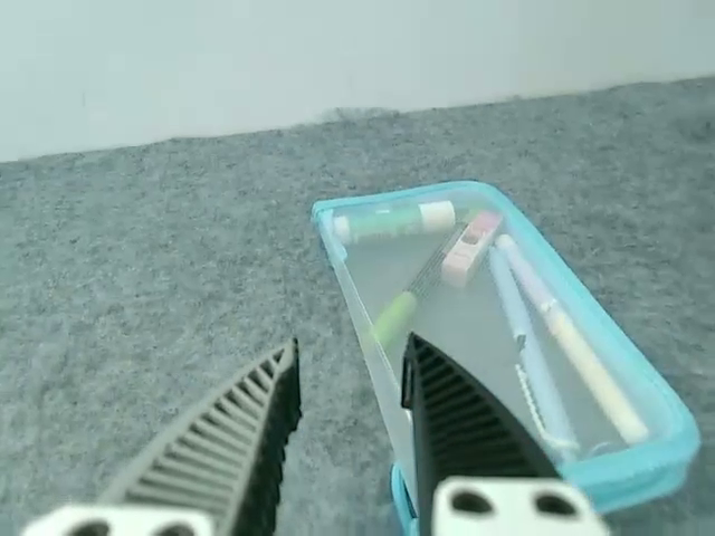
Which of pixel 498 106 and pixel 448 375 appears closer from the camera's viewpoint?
pixel 448 375

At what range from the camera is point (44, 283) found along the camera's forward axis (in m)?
0.330

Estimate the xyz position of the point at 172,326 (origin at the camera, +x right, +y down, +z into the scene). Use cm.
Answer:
(-10.7, 3.3, 29.5)

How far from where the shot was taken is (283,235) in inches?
13.70

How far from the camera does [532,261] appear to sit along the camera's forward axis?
1.007ft

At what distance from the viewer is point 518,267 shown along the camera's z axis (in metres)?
0.307

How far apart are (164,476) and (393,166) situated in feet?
1.130

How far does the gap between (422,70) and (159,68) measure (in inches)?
8.73

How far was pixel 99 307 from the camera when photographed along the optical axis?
12.21 inches

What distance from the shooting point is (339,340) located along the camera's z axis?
278 millimetres

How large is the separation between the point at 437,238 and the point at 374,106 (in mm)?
180

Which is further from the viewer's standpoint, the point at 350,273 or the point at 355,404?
the point at 350,273

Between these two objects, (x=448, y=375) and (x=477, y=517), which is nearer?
(x=477, y=517)

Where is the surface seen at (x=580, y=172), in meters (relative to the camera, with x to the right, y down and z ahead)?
(0.167, -0.072, 0.376)

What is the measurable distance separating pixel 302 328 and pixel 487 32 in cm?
30.7

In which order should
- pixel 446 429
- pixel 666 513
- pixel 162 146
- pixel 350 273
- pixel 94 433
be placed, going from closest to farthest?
1. pixel 446 429
2. pixel 666 513
3. pixel 94 433
4. pixel 350 273
5. pixel 162 146

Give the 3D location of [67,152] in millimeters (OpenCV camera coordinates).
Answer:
(-259, -105, 454)

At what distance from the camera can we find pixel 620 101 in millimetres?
448

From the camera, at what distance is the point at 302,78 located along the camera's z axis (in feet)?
1.423

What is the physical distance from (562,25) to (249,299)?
35.3 cm

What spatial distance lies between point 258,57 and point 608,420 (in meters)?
0.365

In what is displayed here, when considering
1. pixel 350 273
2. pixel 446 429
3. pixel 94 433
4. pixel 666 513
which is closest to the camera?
pixel 446 429

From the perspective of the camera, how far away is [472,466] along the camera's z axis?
8.4 centimetres
